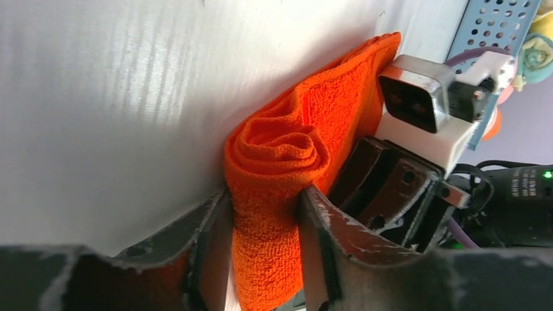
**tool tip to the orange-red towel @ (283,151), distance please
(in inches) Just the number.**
1.0

